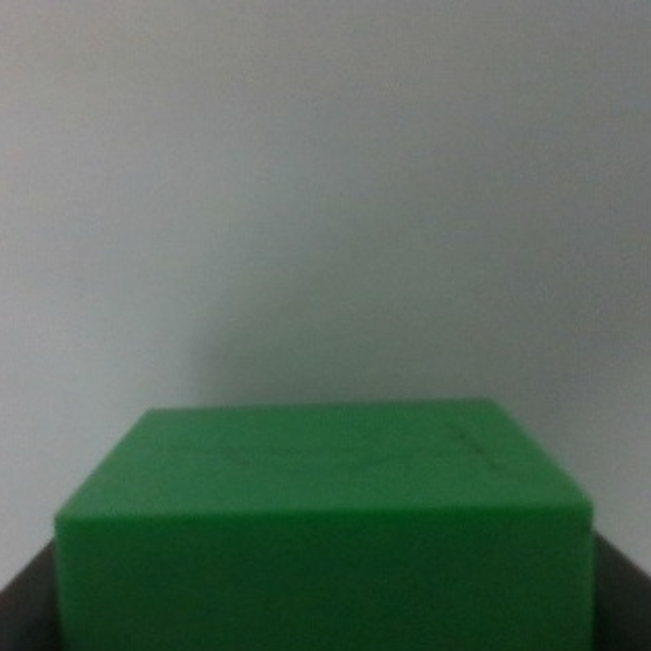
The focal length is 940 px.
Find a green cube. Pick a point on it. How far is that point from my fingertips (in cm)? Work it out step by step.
Where the fingertips would meet: pixel (326, 588), depth ≈ 11.9 cm
Green cube: pixel (325, 554), depth ≈ 9.4 cm
Forward = object depth − fingertip depth = 9.4 − 11.9 = -2.5 cm
Right of the fingertips ≈ -0.1 cm
Down from the fingertips ≈ -0.9 cm
Distance = √(forward² + right² + down²) = √((-2.5)² + (-0.1)² + (-0.9)²) = 2.7 cm
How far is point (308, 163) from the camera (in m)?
0.151
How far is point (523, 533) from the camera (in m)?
0.094
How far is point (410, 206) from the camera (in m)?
0.152
